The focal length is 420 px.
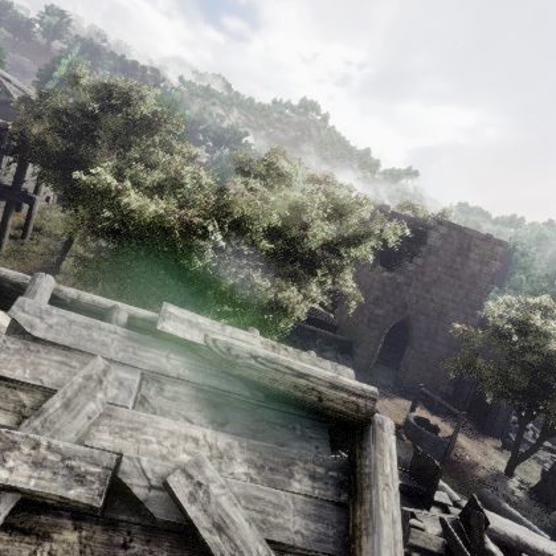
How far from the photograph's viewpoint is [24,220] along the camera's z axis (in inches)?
955

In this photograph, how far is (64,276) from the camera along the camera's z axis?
1949 centimetres

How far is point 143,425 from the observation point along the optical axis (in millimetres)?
3730

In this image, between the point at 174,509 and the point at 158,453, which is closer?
the point at 174,509

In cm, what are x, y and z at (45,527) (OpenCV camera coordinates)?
(-157, 165, 301)

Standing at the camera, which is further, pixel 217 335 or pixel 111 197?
pixel 111 197

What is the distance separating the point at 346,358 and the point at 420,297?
532 cm

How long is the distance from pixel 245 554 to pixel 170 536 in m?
0.57

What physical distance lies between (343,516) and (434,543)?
4.82 meters

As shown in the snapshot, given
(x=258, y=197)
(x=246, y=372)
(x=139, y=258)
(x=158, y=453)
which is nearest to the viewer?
(x=158, y=453)

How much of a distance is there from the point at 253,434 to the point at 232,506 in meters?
0.75

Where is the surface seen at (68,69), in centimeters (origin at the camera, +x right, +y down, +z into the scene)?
(-2255, -2249, 4245)

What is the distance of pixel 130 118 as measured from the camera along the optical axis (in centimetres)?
1657

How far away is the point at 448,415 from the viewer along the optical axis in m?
26.0

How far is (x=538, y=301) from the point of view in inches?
682

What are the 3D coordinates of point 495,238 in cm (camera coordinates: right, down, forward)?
(1204, -231, 2382)

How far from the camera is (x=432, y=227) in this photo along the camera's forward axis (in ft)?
95.4

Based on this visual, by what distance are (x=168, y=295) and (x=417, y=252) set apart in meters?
20.3

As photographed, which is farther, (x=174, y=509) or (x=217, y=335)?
(x=217, y=335)

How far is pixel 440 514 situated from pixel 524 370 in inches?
407

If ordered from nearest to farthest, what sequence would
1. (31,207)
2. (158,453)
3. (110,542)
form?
1. (110,542)
2. (158,453)
3. (31,207)

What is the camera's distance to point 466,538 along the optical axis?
881 centimetres

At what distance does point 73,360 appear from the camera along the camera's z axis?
3.82m
